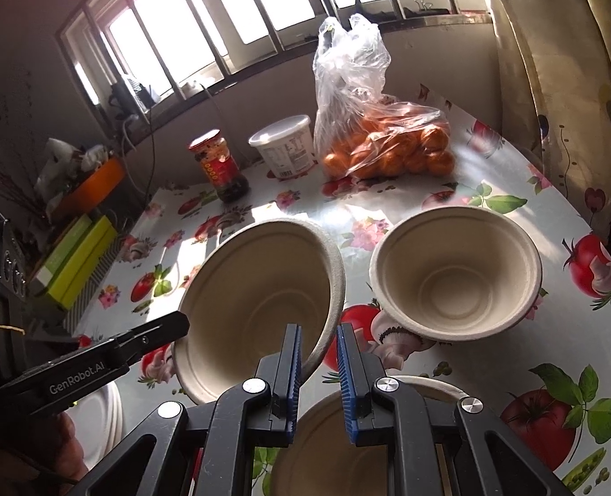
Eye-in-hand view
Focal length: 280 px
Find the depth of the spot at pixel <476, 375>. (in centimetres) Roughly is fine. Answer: approximately 16 cm
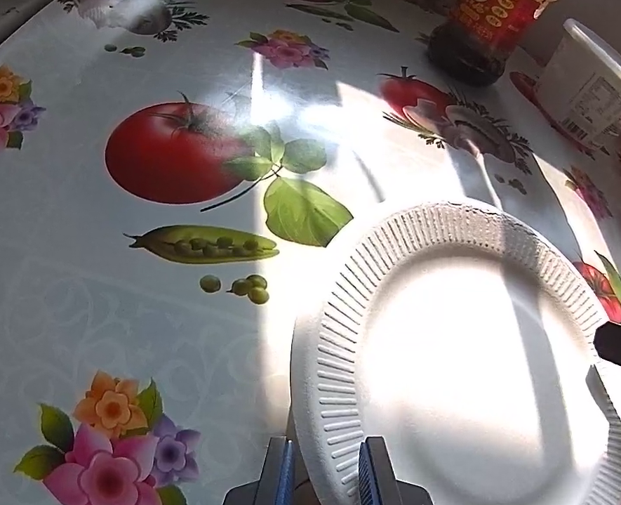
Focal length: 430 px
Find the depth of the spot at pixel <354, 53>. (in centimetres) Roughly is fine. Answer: approximately 29 cm
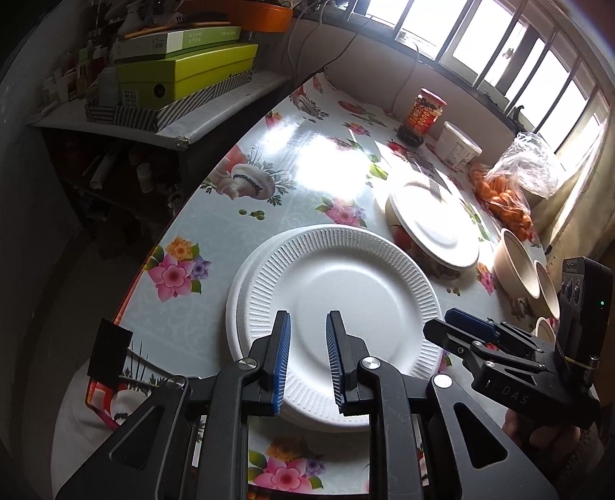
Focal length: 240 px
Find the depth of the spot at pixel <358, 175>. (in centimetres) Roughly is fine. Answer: approximately 31 cm
